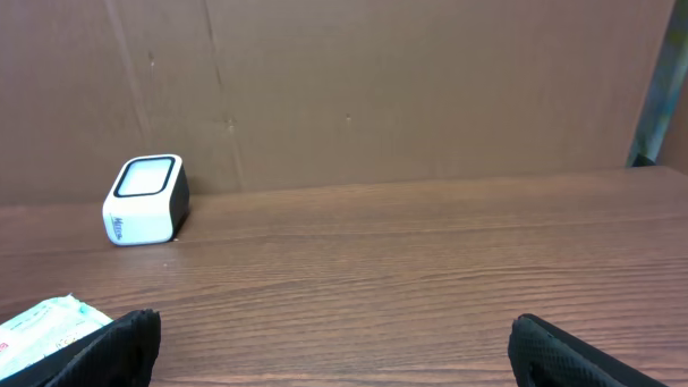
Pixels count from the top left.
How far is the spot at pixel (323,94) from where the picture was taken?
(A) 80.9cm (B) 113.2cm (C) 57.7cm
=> C
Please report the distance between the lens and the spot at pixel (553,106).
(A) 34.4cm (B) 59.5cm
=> B
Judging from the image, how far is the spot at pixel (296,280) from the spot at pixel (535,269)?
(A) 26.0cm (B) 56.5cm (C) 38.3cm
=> A
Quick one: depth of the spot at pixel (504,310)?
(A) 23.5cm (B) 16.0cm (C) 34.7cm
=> C
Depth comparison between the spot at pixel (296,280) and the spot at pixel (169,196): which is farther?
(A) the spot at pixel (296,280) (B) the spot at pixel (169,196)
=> B
